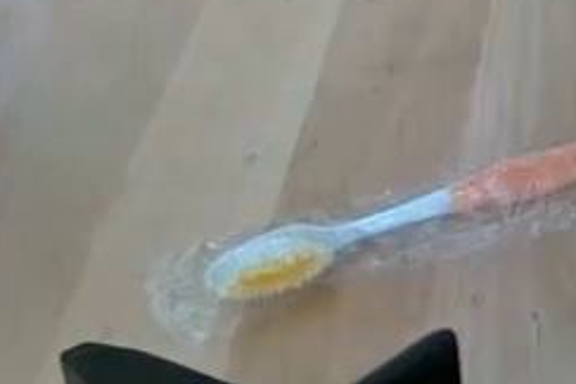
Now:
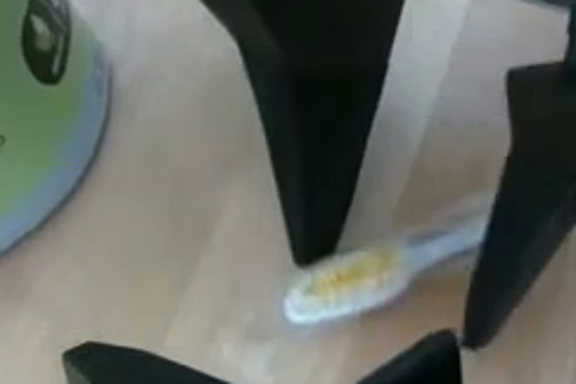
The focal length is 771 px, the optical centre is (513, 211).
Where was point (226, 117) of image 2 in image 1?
[95, 152]
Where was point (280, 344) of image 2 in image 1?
hidden
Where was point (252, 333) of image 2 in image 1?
hidden
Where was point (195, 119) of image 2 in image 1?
[64, 157]
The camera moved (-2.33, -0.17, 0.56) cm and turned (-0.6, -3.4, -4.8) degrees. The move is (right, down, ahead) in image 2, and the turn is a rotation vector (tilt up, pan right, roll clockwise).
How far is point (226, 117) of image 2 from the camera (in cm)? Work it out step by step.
Match in image 1: (95, 152)
Lens distortion: small
Corrected for the turn = (95, 152) rotated by (0.6, 3.4, 4.8) degrees = (158, 114)
Shift in x = 158 - 226 = -68 px
Pixels from centre = 158 - 513 = -355 px
Depth = (focal length · move right - pixels from centre · move ahead) / shift = (771 · (-2.33) - (-355) · 0.56) / (-68) = (-1796.43 - (-198.8)) / (-68) = -1597.63 / (-68) = 23.5 cm
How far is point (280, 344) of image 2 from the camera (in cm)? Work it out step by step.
Match in image 1: hidden, so can't triangulate
Depth by eye ≈ 19.5 cm
